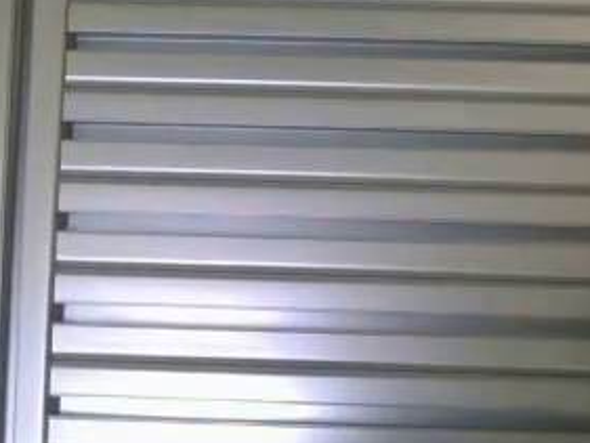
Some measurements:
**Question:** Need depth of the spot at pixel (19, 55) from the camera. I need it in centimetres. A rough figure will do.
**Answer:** 39 cm or so.

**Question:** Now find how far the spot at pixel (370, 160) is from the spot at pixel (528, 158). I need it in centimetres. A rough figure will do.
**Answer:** ~7 cm

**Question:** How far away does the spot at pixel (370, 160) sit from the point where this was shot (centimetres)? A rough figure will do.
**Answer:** 36 cm.

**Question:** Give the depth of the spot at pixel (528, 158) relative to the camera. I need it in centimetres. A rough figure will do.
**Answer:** The spot at pixel (528, 158) sits about 36 cm away.

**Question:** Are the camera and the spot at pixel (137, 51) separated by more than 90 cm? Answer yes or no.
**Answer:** No

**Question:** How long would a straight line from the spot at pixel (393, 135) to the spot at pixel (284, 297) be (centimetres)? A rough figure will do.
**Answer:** I get 8 cm.

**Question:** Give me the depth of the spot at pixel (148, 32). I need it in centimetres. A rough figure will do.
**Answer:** Approximately 38 cm.

